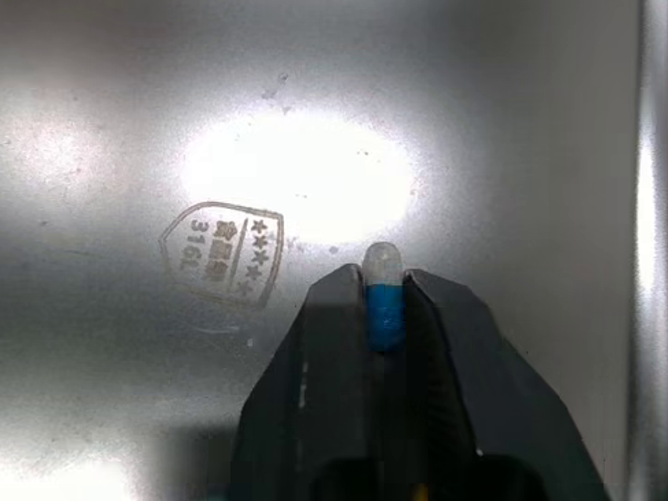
Between the point at (413, 361) and the point at (417, 28), the one lying at greater depth is the point at (417, 28).
The estimated depth of the blue-white capsule at (379, 299) from the camera is 10 centimeters.
A straight line from the point at (41, 335) to the blue-white capsule at (379, 299) would be 7 centimeters long.
The point at (619, 295) appears at a camera distance of 11 centimeters.
The point at (41, 335) sits 10 centimeters from the camera.
